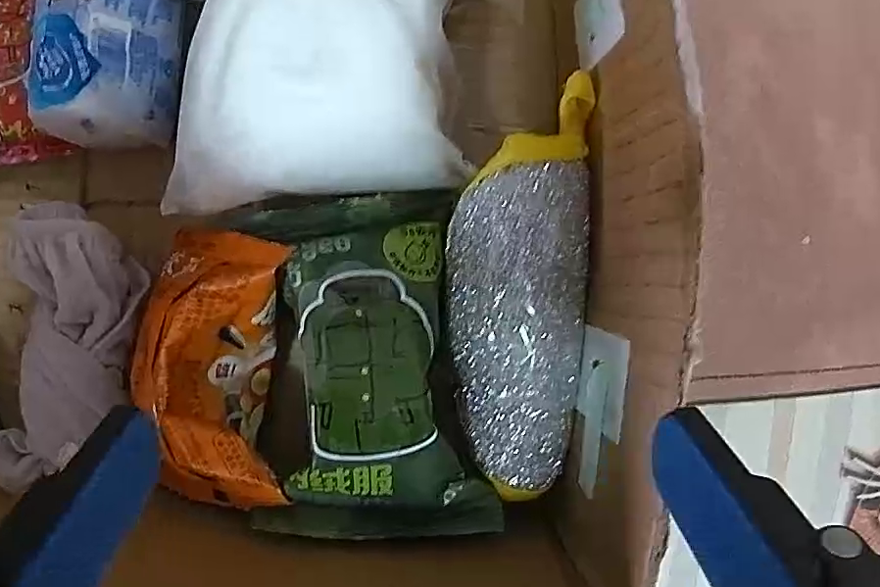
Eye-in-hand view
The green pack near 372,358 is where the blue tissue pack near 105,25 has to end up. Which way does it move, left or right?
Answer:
right
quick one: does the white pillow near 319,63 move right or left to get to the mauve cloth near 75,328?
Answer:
left
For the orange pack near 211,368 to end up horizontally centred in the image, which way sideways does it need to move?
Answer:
right
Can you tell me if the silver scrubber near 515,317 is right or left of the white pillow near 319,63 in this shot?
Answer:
right
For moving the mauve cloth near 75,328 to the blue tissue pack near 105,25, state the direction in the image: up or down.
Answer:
up
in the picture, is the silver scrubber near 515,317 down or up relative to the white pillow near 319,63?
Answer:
down
